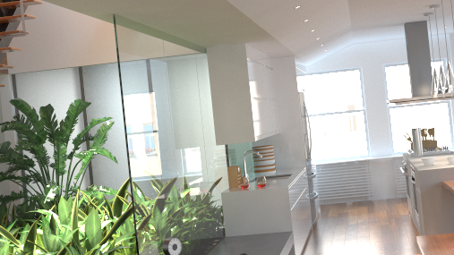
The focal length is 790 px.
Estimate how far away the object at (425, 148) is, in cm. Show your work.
Edges: (410, 147), (437, 144)
Actual size: about 35.7 cm
Apparent size = sqrt((437 - 410)^2 + (147 - 144)^2) = 27 px
Distance from the camera = focal length * actual size / apparent size = 790 * 35.7 / 27 = 1044.6 cm
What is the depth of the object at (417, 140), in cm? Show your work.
Edges: (417, 127), (417, 157)
Actual size: about 35.9 cm
Apparent size = 157 - 127 = 30 px
Distance from the camera = focal length * actual size / apparent size = 790 * 35.9 / 30 = 945.4 cm
